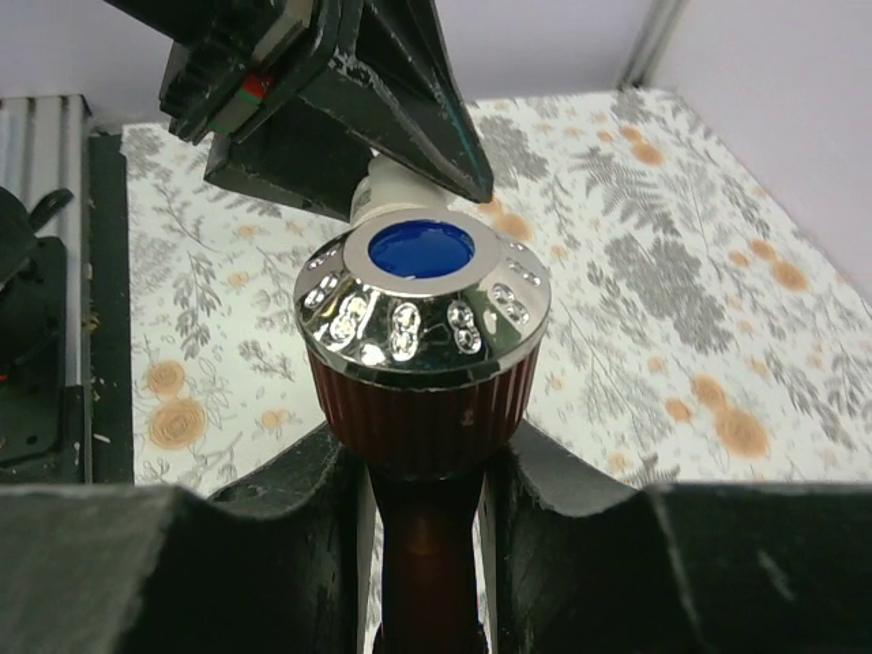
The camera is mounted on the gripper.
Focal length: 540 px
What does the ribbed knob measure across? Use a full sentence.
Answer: Measured across, the ribbed knob comes to 3.6 cm.
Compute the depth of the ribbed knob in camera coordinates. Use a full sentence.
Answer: Along the camera's viewing axis, the ribbed knob is 7.3 cm out.
